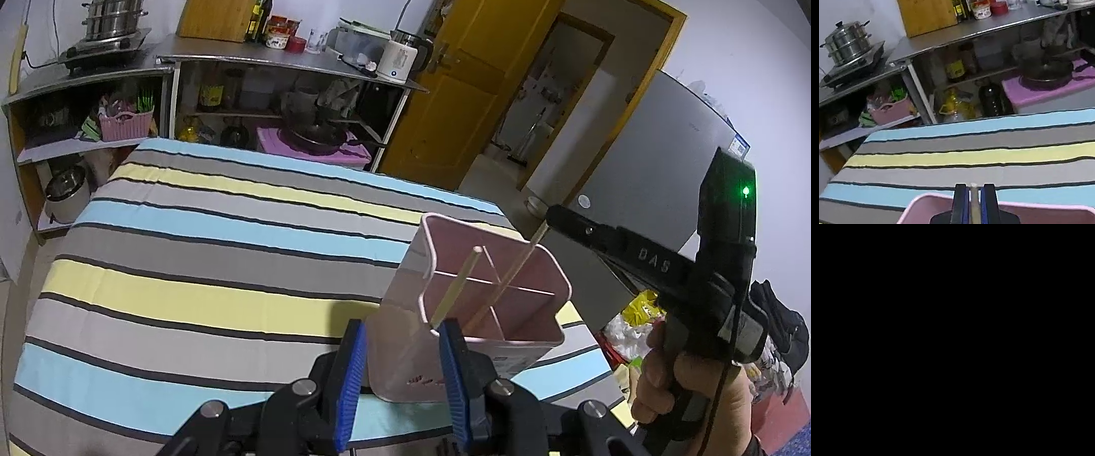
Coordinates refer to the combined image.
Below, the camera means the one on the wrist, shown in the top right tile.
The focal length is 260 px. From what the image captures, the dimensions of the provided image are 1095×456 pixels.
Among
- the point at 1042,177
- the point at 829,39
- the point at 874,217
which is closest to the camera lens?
the point at 1042,177

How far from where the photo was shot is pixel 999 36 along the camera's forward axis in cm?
148.2

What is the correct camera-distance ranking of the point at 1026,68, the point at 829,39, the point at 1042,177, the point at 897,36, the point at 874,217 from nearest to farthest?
the point at 1042,177, the point at 874,217, the point at 829,39, the point at 1026,68, the point at 897,36

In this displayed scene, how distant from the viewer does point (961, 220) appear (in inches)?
3.58

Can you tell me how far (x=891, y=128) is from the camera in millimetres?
1303

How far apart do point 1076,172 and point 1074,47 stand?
1326mm

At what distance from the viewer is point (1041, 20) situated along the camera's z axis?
141.5 centimetres

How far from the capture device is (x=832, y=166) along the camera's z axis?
1449mm

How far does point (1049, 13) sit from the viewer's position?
106.2 centimetres

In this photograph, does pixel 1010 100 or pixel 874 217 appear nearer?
pixel 874 217

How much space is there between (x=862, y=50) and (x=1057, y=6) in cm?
100.5

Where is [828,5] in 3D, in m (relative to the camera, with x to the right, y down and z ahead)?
(-0.827, -0.687, 1.405)

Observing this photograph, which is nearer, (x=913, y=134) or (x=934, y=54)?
(x=913, y=134)

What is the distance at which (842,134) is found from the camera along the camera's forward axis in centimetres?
135.8

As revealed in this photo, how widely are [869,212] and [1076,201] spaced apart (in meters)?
0.320

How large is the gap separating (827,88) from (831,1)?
57.0 centimetres

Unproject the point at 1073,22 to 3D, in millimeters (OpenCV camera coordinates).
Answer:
(702, -560, 1406)

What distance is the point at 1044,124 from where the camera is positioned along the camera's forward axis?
458mm

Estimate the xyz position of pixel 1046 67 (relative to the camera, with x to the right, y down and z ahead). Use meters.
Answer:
(0.474, -0.243, 1.303)

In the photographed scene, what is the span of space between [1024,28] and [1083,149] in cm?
128.1

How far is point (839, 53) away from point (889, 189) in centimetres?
106.5

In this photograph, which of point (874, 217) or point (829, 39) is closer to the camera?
point (874, 217)

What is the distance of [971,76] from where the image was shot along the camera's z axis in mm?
1525
